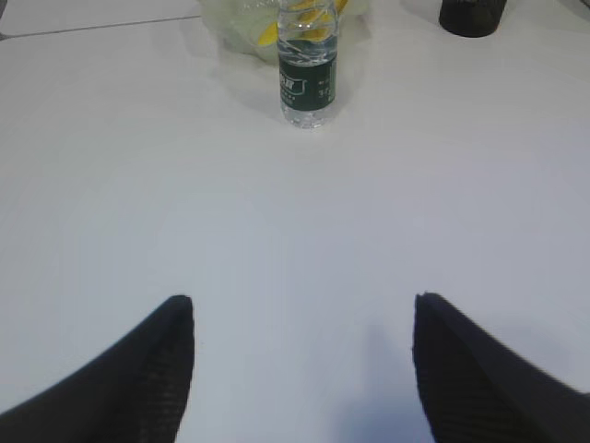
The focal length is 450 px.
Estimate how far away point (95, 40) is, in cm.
61.7
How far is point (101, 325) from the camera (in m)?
0.363
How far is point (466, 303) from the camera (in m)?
0.370
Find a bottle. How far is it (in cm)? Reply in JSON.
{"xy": [308, 22], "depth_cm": 40.8}
